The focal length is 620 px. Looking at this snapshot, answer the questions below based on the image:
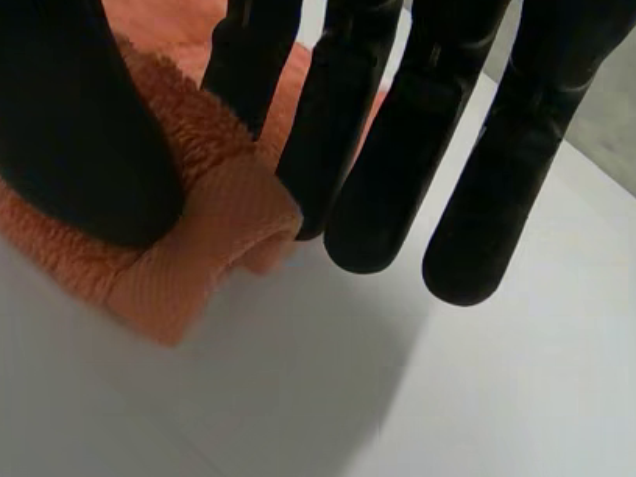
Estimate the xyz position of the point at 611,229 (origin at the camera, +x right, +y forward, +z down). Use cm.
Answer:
(20.6, 44.8, -0.5)

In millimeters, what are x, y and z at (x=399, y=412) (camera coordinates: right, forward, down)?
(27, 199, 57)

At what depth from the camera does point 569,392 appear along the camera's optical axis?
256mm

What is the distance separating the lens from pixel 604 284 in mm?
345

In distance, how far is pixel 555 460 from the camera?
0.225m

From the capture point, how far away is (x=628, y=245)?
0.437 m

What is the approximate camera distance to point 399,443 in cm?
19.0

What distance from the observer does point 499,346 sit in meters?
0.248

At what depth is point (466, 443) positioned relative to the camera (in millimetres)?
205

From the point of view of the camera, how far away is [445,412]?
209 mm

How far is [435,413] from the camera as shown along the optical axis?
0.207 metres

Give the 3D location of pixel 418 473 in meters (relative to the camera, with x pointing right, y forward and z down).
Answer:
(0.031, 0.187, 0.072)
